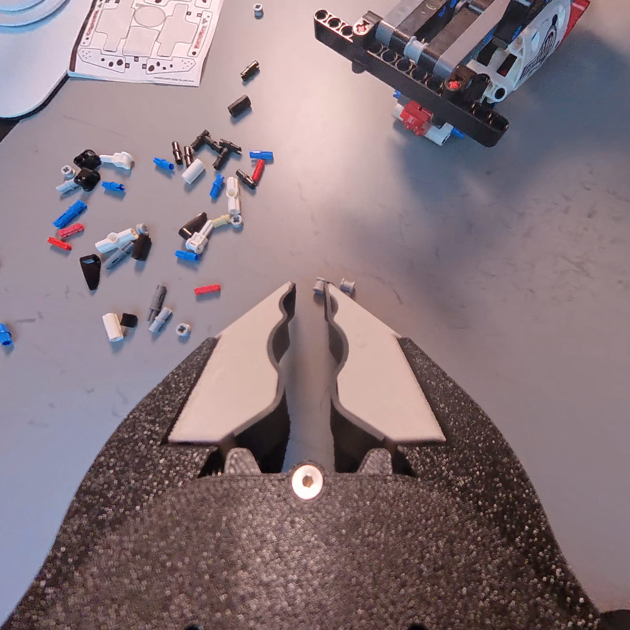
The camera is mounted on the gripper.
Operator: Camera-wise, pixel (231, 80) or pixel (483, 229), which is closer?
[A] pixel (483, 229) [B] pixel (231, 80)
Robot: A
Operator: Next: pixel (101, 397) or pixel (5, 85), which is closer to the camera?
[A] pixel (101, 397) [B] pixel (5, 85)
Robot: A
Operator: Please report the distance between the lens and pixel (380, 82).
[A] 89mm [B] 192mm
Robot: B
